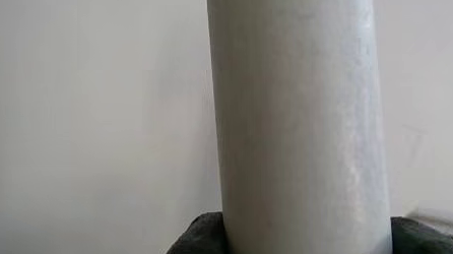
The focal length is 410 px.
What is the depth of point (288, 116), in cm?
7.3
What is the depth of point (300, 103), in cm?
7.3
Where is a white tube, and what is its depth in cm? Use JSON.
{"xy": [294, 44], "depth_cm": 7.2}
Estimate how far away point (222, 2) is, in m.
0.077
